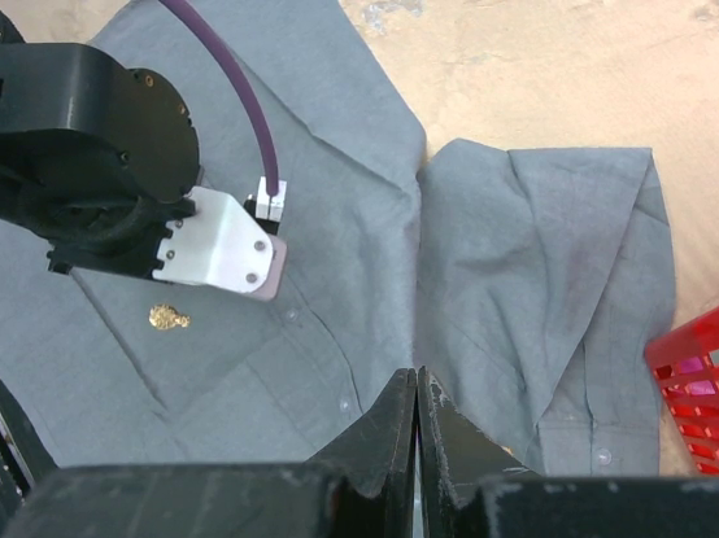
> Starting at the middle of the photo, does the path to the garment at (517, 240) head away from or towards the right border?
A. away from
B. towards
B.
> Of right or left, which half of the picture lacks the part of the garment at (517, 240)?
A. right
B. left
B.
